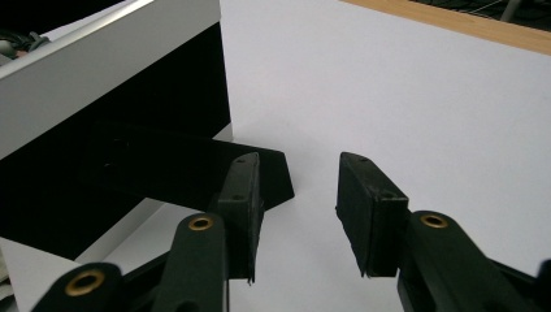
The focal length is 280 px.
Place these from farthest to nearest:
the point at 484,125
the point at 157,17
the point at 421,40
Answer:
the point at 421,40, the point at 484,125, the point at 157,17

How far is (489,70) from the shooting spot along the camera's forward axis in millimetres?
303

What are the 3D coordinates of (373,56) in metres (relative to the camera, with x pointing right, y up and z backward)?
(0.120, 0.121, -0.342)

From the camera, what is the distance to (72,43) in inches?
4.98

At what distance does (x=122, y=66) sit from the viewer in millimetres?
150

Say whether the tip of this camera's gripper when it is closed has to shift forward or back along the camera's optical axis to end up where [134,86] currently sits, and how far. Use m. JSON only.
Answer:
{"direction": "forward", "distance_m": 0.048}

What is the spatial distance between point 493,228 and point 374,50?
0.787 feet

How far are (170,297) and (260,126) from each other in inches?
9.66

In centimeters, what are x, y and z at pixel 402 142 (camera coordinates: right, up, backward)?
(11.5, 1.2, -25.5)

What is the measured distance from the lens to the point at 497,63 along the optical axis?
31.0 centimetres

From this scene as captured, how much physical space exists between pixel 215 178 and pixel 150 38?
0.09 meters

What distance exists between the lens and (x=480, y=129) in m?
0.25

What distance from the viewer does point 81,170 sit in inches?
6.49

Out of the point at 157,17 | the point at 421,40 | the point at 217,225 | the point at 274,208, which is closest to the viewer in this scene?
the point at 217,225

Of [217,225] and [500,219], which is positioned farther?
[500,219]

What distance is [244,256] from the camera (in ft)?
0.24

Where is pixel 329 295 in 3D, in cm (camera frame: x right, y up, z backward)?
(3.5, -9.1, -18.3)

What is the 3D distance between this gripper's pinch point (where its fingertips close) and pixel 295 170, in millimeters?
136

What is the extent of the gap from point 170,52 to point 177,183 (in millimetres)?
82

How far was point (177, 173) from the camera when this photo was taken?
182mm

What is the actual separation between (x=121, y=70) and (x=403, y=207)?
151 mm

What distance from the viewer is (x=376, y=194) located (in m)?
0.07

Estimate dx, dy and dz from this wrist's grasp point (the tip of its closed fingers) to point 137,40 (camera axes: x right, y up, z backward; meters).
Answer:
(-0.082, 0.067, -0.036)

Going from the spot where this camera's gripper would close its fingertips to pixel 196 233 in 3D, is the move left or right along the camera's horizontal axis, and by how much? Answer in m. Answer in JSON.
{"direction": "left", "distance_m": 0.027}

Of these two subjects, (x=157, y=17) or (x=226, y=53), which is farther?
(x=226, y=53)

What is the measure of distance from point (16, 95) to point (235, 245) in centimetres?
12.2

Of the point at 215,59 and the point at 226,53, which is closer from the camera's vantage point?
the point at 215,59
